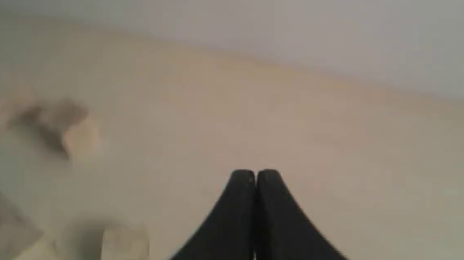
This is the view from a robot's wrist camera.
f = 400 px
The smallest cube located at (124, 249) — left of the gripper or not? yes
How far vertically does the smallest cube located at (124, 249) sit from the gripper's forward line, in the gripper's own frame? [inches] Use signs: + is up. -9.0
How much further along its pointing direction must the tool tip go to reach the level of the smallest cube located at (124, 249)? [inches] 9.1
